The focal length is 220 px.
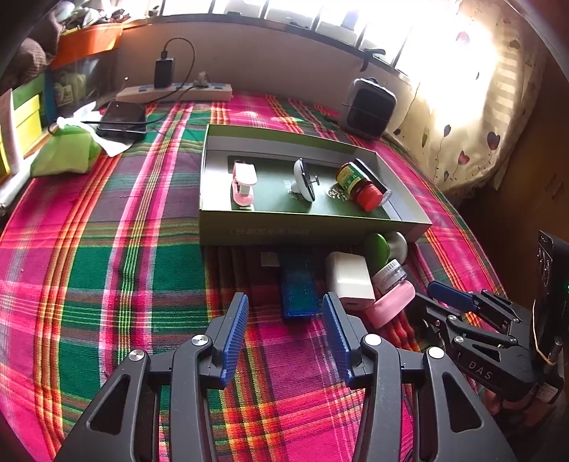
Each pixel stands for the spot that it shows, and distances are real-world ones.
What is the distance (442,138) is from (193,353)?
768mm

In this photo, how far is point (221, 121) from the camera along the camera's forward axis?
0.945 ft

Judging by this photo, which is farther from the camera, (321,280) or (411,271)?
(411,271)

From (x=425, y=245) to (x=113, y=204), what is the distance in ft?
1.154

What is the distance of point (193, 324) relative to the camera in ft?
0.391

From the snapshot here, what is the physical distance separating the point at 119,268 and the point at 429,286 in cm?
27.5

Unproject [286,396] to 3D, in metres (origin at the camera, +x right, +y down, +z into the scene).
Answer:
(0.001, 0.091, 0.106)

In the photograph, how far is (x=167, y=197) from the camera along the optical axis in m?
0.175

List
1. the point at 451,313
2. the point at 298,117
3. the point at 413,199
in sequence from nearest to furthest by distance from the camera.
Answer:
the point at 451,313
the point at 413,199
the point at 298,117

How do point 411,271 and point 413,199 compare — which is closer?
point 411,271

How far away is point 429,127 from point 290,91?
453 millimetres

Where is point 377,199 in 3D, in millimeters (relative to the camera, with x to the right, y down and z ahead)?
(104, -47, 223)

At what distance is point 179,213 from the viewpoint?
0.167 meters

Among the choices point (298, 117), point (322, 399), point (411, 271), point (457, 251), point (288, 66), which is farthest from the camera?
point (288, 66)

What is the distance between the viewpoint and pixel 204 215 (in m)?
0.129

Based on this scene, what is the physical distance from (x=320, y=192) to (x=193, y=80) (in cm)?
49.7

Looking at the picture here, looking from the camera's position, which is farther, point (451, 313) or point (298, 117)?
point (298, 117)

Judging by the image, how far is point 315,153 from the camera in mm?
272

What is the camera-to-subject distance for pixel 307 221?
15.5 centimetres

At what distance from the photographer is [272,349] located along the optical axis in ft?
0.404

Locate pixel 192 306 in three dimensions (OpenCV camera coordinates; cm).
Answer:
(-5.8, 4.1, 12.6)

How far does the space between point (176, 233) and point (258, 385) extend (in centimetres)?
12.3

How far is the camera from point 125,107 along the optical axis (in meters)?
0.241
